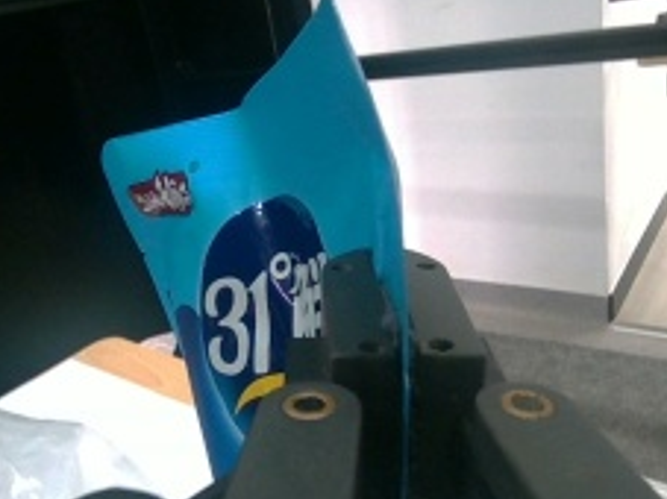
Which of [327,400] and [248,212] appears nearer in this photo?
[327,400]

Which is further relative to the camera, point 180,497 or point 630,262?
point 630,262

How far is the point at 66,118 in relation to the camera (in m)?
1.367

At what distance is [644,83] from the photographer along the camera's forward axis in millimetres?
1663

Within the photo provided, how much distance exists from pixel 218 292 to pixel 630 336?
1.606m

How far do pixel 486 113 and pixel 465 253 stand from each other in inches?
16.18

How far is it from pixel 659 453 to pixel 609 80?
0.792 metres

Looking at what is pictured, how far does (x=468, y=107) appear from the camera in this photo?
5.267 ft

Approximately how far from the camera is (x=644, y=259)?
1.874 meters

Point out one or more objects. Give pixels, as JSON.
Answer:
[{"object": "blue film", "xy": [292, 268]}]

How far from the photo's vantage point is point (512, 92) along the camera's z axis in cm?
152.8

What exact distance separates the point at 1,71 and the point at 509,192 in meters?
1.189

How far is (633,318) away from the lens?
1.622 m

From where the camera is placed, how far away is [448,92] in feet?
5.312

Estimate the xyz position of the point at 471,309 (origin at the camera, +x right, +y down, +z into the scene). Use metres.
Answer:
(0.389, 0.170, 1.806)

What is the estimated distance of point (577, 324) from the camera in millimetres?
1645

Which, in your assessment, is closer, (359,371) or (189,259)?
(359,371)

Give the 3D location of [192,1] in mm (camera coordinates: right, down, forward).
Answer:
(-294, -518, 1338)
